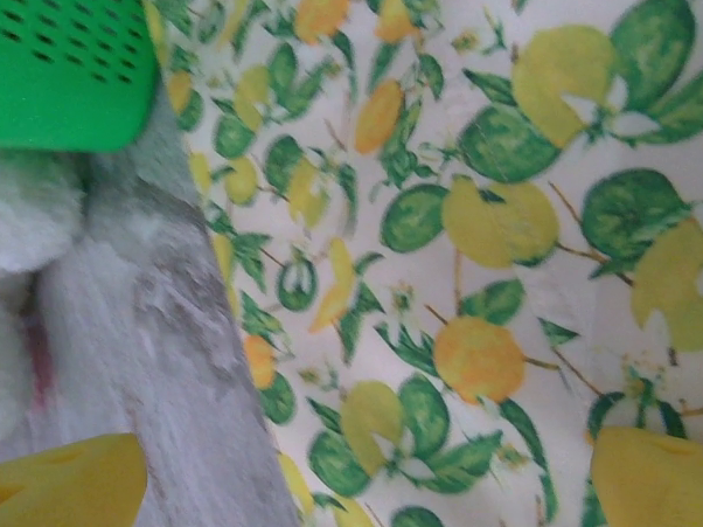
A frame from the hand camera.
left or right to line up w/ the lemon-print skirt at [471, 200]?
right

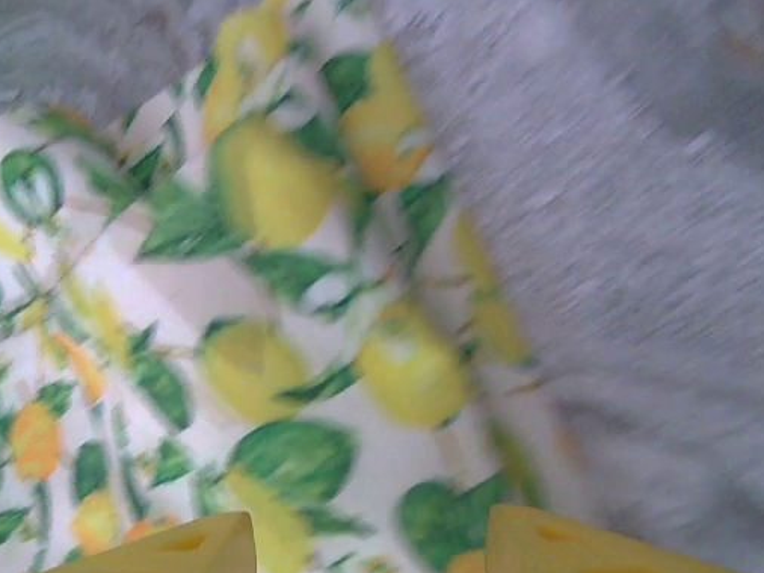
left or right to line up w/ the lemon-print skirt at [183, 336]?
left

